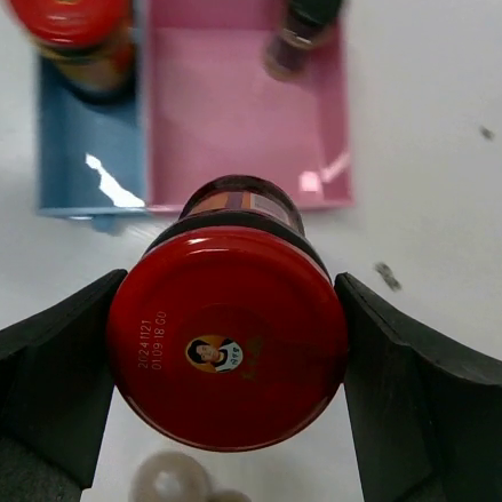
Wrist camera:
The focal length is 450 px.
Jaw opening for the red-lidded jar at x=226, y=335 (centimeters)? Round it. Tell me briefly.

I'd say 6cm.

